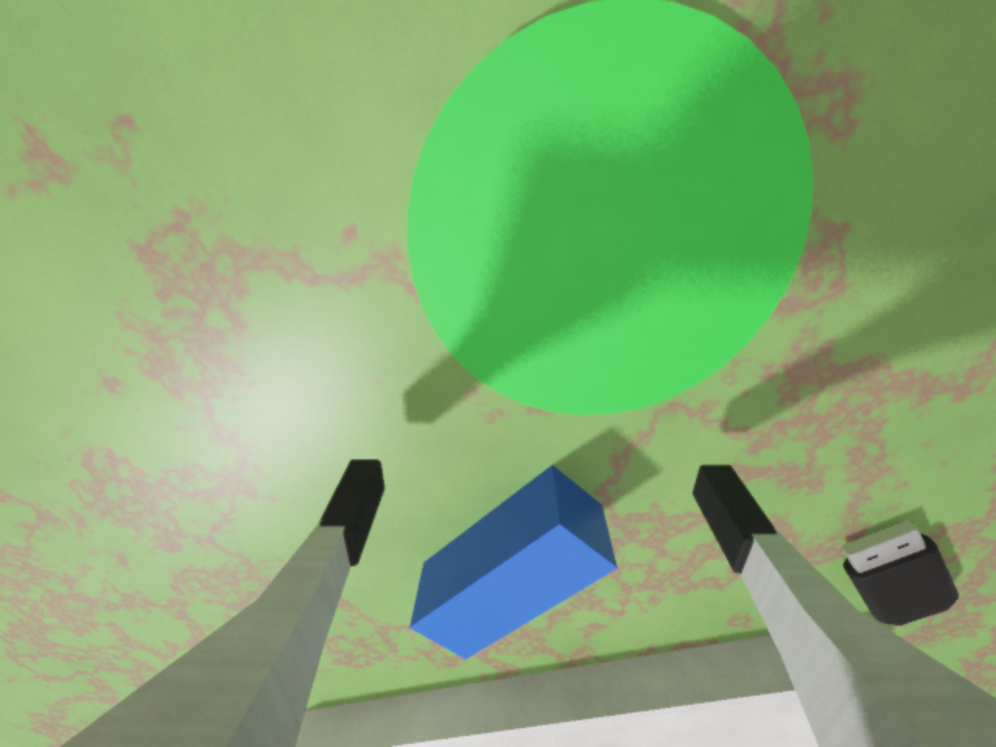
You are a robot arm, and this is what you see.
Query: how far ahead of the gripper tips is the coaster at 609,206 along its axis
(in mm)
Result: 13 mm
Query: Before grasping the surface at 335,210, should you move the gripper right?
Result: no
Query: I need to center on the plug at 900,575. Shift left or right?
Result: right
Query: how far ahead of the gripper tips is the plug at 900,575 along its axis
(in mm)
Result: 7 mm
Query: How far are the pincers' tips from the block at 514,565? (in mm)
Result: 28 mm
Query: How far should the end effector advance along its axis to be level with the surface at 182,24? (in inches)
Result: 0.7 in
